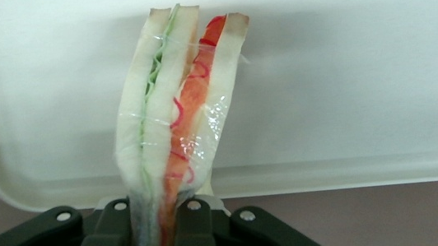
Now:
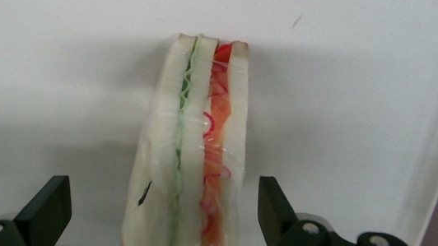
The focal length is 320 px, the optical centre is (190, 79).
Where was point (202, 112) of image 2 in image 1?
moved
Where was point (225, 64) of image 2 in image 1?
moved
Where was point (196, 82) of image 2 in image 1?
moved
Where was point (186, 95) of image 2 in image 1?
moved
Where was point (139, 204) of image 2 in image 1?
moved
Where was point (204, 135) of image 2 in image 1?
moved
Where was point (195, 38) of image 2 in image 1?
moved
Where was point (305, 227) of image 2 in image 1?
on the gripper
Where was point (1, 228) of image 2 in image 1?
on the gripper
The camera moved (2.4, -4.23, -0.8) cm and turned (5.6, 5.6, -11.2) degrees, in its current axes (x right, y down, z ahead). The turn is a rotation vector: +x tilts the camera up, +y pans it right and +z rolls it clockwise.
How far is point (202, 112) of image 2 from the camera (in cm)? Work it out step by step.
In image 1: it moved, so can't triangulate
Depth by eye ≈ 15.2 cm
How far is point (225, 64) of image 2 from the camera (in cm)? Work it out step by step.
In image 1: it moved, so can't triangulate
Depth by eye ≈ 17.6 cm
